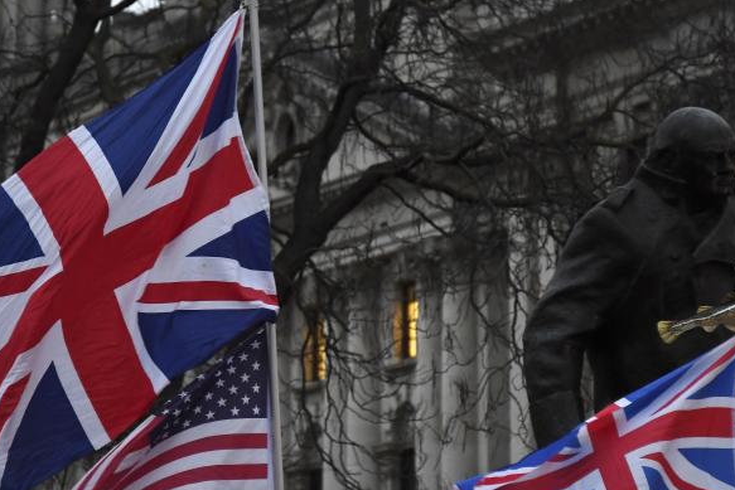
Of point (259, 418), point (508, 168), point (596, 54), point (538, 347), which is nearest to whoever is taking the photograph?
point (538, 347)

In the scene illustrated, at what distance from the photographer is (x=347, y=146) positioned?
50862 mm

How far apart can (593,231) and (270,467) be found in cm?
389

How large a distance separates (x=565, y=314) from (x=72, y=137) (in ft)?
16.0

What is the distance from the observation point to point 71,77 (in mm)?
29131

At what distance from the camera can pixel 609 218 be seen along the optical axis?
1085 centimetres

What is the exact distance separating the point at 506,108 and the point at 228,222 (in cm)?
1505

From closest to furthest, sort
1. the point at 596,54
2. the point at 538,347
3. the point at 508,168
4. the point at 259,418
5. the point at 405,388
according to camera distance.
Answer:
1. the point at 538,347
2. the point at 259,418
3. the point at 508,168
4. the point at 596,54
5. the point at 405,388

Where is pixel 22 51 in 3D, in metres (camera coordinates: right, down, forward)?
(-3.34, -1.88, 32.78)

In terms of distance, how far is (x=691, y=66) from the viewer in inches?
1158

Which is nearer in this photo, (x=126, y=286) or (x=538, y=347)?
(x=538, y=347)

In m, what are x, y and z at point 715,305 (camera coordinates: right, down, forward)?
(1.11, 0.19, 10.76)

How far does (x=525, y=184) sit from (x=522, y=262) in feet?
2.82

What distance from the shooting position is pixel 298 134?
4671 centimetres

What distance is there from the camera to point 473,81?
98.1 ft

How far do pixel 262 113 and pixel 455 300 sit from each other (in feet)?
142

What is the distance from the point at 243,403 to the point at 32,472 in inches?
37.6

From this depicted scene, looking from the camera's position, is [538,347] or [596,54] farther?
[596,54]

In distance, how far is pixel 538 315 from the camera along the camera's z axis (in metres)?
10.8

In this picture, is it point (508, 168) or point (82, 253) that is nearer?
point (82, 253)

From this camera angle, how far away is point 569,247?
10.9 metres

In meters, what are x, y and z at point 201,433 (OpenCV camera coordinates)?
(-0.72, 0.82, 14.60)

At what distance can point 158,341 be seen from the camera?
1463cm
